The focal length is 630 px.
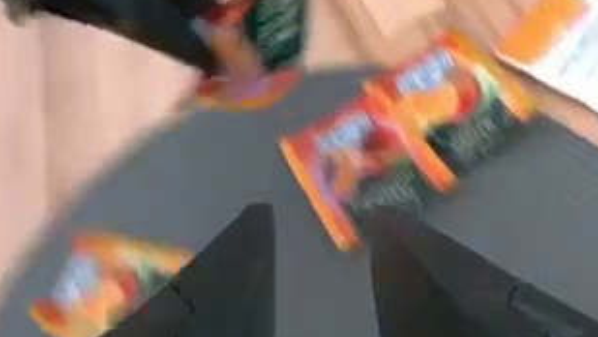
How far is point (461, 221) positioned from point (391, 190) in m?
0.04

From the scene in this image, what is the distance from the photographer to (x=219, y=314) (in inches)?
2.63

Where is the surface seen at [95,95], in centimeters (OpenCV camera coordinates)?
(-14.1, -5.0, 42.5)

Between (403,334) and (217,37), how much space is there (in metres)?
0.15

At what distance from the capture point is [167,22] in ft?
0.71

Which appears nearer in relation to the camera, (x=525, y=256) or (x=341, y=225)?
(x=525, y=256)

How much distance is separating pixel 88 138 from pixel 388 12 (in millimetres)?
209

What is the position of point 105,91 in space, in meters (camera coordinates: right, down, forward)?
(-0.134, -0.053, 0.424)

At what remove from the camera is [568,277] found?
27.4 centimetres

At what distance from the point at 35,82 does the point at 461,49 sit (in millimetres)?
304

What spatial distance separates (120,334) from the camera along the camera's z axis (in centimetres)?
6.3

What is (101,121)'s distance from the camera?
1.347 ft

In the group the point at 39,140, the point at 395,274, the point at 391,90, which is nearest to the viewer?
the point at 395,274

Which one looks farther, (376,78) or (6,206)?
(6,206)

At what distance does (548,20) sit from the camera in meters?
0.34

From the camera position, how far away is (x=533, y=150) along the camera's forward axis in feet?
1.01

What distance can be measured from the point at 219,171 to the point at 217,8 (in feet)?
0.48

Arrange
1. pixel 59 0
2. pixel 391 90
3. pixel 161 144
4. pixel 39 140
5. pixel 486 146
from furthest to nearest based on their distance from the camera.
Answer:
pixel 39 140 > pixel 161 144 > pixel 391 90 > pixel 486 146 > pixel 59 0

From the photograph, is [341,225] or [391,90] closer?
[341,225]

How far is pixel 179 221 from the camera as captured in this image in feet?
1.14

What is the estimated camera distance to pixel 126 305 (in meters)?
0.32

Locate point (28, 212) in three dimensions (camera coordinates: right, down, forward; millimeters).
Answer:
(-170, 27, 387)

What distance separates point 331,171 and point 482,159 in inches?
2.96
